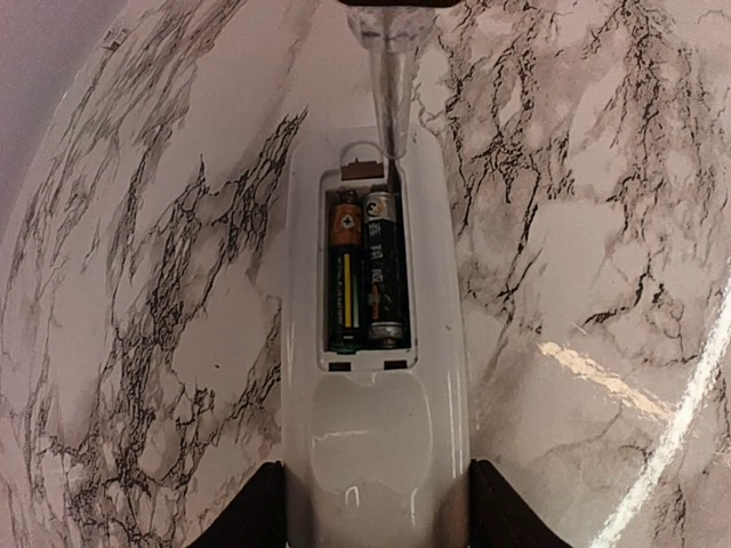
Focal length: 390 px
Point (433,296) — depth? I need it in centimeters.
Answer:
10 centimeters
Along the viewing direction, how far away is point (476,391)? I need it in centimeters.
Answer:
11 centimeters
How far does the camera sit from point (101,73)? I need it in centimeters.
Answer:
24 centimeters
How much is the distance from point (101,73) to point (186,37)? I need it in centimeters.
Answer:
12 centimeters
